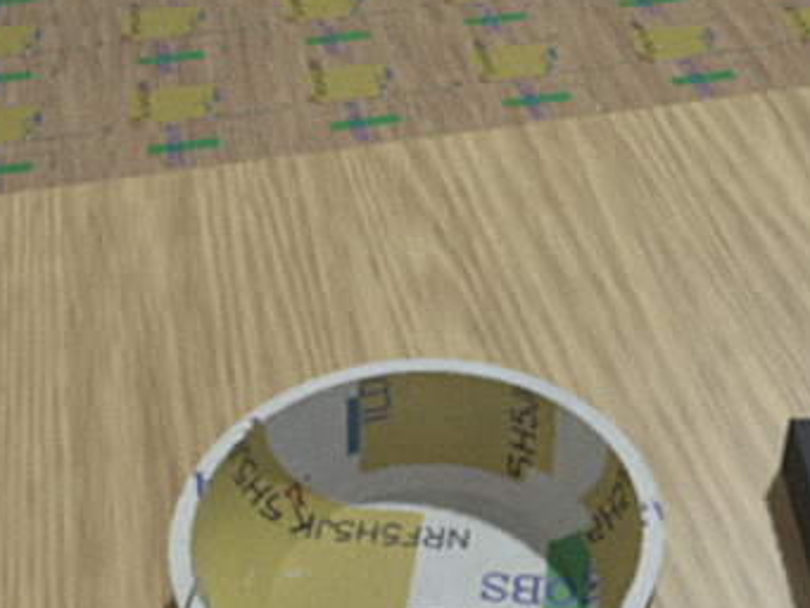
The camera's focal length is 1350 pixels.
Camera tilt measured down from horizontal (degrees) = 39
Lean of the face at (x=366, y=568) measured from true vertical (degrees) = 90
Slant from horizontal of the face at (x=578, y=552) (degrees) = 41
